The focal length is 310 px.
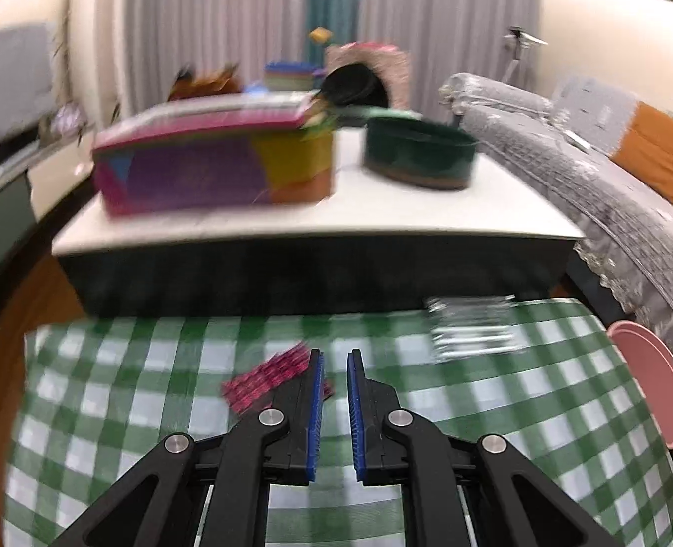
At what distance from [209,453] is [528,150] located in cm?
125.9

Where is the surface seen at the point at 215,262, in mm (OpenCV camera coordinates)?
(-102, -9, 244)

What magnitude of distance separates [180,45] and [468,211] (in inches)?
83.69

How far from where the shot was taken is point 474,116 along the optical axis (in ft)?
4.14

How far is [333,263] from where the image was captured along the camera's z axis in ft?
0.84

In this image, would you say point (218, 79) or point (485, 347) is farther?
point (218, 79)

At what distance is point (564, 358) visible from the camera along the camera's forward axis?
0.846ft

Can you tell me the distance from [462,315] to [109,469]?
1.167 ft

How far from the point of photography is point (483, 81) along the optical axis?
4.234ft

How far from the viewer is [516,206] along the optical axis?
0.31m

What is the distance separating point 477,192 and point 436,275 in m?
0.13

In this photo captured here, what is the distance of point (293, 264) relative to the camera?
0.25 metres

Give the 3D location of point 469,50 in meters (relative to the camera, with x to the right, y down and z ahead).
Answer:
(0.940, -1.588, 1.596)

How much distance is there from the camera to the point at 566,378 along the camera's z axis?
0.24 metres

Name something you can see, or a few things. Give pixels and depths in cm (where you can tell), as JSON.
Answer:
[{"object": "crumpled pink-red wrapper", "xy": [266, 381], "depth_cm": 21.3}, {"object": "clear plastic packet", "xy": [475, 331]}, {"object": "green checked tablecloth", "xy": [136, 429], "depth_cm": 18.5}, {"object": "pink bin", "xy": [654, 385]}]

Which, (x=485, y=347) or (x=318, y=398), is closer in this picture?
(x=318, y=398)

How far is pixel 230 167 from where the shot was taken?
0.23 meters

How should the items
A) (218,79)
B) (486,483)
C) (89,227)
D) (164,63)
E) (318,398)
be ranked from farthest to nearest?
(164,63)
(218,79)
(89,227)
(318,398)
(486,483)
